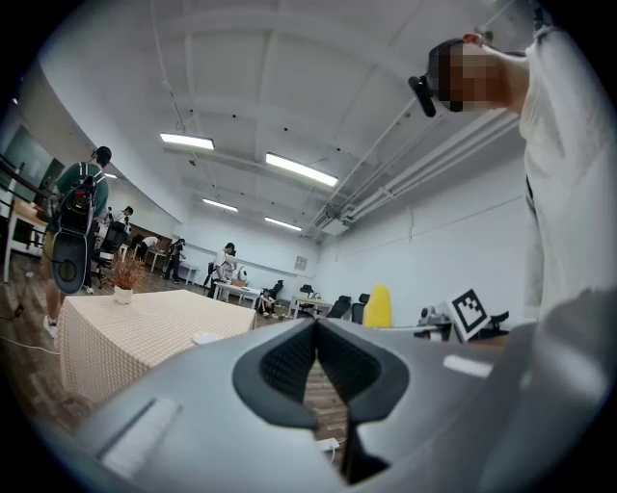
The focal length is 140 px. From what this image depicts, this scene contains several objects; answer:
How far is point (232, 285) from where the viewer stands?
8.492ft

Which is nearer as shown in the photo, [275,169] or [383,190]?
[383,190]

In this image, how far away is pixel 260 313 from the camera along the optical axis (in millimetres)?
3673

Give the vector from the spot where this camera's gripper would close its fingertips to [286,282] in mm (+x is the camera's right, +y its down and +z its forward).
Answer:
(-945, 1396, 5299)

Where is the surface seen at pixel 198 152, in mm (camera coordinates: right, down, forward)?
(-2825, -2310, 2715)

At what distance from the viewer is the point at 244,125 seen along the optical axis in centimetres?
221.7

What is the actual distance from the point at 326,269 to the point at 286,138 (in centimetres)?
393.5

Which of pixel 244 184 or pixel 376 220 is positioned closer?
pixel 376 220

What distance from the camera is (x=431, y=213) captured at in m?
1.775

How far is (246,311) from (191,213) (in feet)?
18.733

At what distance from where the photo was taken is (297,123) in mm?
2097

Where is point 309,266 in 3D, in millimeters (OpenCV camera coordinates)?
(-55, 855, 5729)

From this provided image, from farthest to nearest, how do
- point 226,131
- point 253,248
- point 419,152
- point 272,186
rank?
point 253,248, point 272,186, point 226,131, point 419,152

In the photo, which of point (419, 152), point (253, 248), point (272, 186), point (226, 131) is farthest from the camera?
point (253, 248)

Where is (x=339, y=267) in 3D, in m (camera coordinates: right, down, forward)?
(0.811, 0.639, 4.060)

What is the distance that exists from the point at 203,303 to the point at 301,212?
13.453 feet

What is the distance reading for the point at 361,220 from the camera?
12.164 ft

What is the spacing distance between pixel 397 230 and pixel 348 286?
1.712 m

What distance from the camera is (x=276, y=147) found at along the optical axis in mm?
2652

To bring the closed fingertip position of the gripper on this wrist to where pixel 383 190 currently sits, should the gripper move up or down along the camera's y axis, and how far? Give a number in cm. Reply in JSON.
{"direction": "up", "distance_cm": 89.8}

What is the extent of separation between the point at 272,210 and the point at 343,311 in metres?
3.790

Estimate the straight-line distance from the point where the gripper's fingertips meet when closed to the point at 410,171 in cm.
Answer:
219.1

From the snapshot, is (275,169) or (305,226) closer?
(275,169)

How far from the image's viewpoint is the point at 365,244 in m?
3.214

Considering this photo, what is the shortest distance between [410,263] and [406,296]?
49.5cm

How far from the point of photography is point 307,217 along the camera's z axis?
4997 millimetres

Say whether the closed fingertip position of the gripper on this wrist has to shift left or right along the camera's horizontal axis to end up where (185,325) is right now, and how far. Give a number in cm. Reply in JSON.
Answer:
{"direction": "left", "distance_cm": 67.7}
